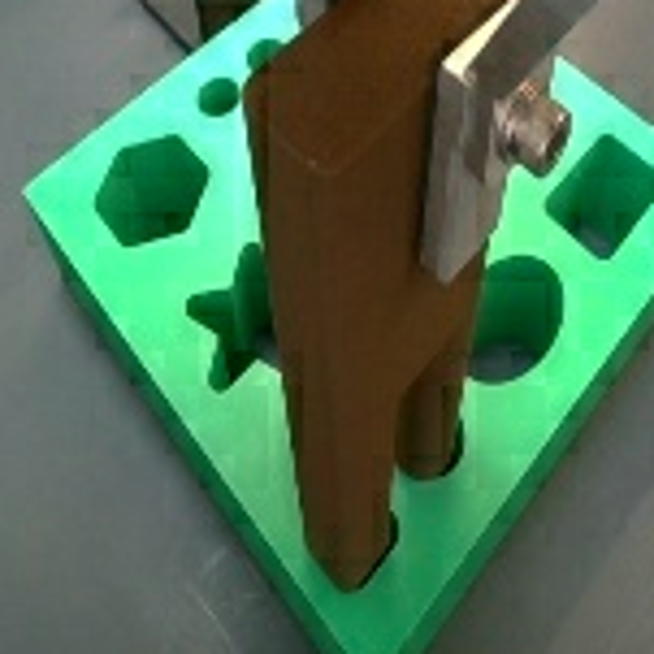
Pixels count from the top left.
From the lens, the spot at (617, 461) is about 30 centimeters away.
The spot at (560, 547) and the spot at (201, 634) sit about 15 centimeters from each other.
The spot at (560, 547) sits 28 centimeters from the camera.
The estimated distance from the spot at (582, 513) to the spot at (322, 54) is 22 centimeters.
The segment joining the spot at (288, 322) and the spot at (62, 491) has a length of 20 centimeters.
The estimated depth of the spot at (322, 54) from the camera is 12 centimeters.
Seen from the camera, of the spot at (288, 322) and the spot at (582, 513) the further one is the spot at (582, 513).
